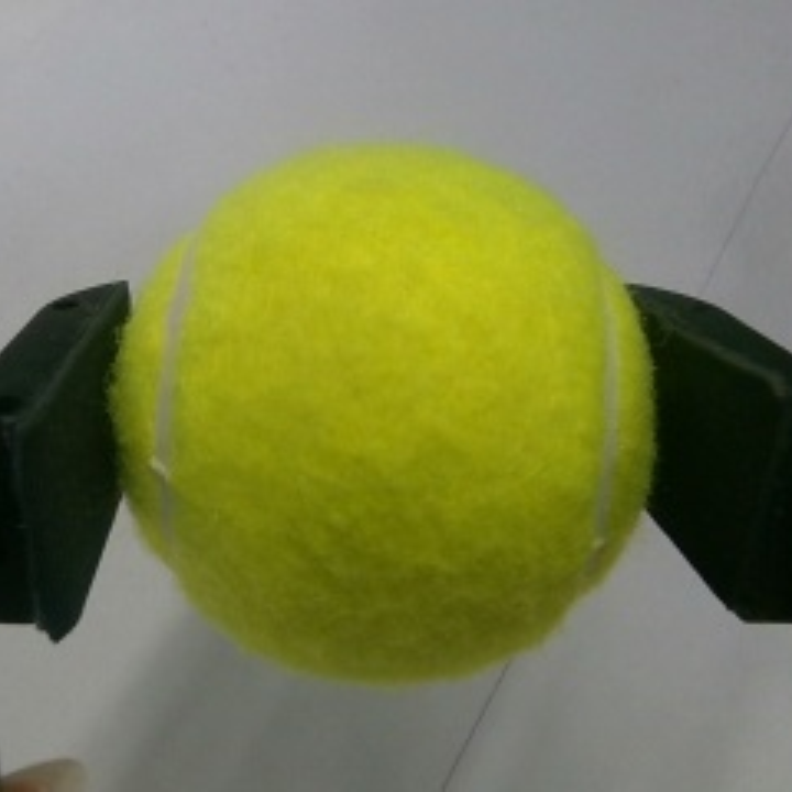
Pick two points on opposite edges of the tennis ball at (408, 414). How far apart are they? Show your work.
Real size ≈ 6.5 cm
Opposite edges: (113, 414), (651, 414)
Apparent size = 651 - 113 = 538 px
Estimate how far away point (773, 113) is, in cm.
27.4
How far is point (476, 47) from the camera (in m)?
0.27
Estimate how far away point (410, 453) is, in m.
0.07
